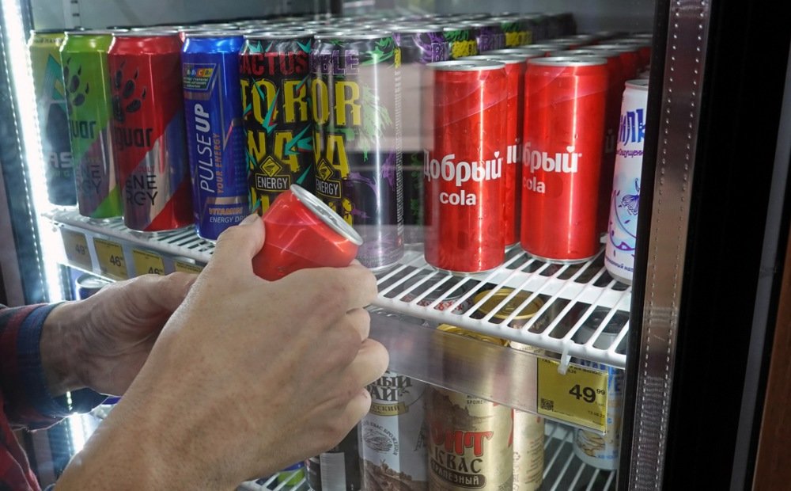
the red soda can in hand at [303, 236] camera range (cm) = 67.5
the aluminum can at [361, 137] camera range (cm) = 79.3
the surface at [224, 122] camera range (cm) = 85.8
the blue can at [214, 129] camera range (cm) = 86.1
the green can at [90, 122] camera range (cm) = 92.3
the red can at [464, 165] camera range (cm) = 77.9
